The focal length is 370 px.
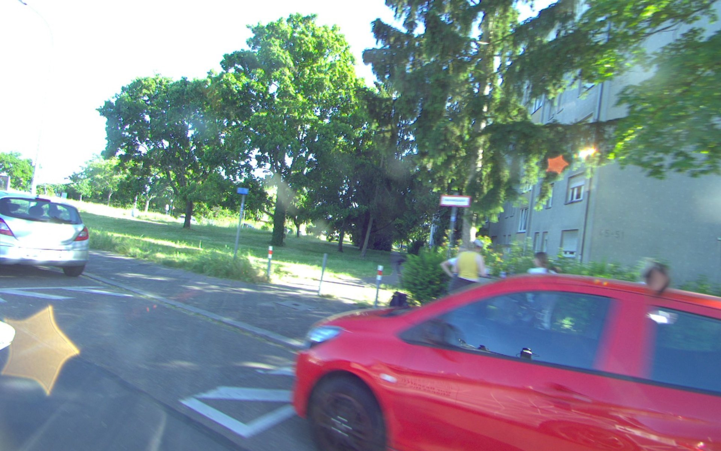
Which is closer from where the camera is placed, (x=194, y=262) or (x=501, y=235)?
(x=194, y=262)

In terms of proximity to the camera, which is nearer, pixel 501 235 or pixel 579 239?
pixel 579 239

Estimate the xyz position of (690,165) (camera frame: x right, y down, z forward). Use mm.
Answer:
(4933, -1011, 5562)

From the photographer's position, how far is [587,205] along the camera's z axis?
16.5 m

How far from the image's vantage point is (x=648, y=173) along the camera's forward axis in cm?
627

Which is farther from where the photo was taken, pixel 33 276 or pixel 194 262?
pixel 194 262

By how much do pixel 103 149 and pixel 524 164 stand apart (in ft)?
125

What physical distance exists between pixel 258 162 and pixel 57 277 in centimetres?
2200

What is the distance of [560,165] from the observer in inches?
325

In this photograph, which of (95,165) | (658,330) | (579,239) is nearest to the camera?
(658,330)

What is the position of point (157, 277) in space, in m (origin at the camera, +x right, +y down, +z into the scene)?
(-4.70, 0.93, 8.52)

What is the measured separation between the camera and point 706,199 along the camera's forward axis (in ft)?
51.4

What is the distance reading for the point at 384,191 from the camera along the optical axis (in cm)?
3015

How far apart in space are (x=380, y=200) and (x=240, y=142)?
11.1 meters

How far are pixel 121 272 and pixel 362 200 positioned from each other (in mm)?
21778

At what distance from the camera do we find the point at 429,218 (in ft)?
99.9

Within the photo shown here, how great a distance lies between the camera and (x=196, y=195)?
2560 cm

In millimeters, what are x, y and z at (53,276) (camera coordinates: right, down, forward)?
(-6132, 776, 7359)

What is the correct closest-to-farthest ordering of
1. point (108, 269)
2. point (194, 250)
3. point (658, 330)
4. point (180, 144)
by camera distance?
point (658, 330)
point (108, 269)
point (194, 250)
point (180, 144)

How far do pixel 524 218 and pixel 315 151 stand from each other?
14.9 meters

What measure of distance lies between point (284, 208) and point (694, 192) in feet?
79.4

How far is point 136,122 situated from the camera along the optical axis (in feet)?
99.7

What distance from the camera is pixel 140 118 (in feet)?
101
